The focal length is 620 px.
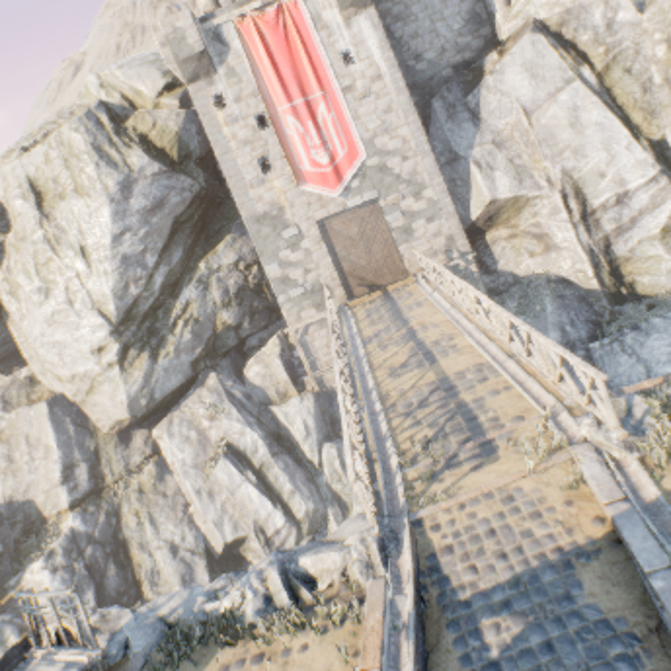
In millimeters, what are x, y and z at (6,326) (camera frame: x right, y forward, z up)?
(-16994, 32017, 630)

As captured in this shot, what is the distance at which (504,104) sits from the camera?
27605 mm

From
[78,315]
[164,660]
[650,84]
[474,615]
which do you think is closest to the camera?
[474,615]

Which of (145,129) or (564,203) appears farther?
(145,129)

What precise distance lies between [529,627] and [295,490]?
19.3 m

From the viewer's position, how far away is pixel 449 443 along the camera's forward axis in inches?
513

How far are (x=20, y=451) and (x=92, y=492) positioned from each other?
432cm

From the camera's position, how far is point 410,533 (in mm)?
10882

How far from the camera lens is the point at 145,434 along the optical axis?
98.5 ft

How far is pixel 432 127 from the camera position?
29598mm

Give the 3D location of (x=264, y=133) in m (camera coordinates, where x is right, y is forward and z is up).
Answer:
(-3.19, 26.65, 9.09)

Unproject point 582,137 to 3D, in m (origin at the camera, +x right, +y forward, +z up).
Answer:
(10.47, 25.82, 8.51)

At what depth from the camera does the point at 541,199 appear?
88.4ft

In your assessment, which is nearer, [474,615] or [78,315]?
[474,615]

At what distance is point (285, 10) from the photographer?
25.2 metres

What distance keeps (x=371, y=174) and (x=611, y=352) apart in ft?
39.6

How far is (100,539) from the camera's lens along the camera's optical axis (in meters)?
27.8

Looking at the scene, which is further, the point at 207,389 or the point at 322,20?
the point at 207,389

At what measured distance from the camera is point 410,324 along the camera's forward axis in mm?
21598

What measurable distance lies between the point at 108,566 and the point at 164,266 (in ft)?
41.3

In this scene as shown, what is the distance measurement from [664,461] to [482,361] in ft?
20.6

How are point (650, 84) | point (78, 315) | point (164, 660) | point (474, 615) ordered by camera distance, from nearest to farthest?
point (474, 615), point (164, 660), point (650, 84), point (78, 315)

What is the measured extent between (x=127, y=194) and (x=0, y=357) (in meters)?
11.8
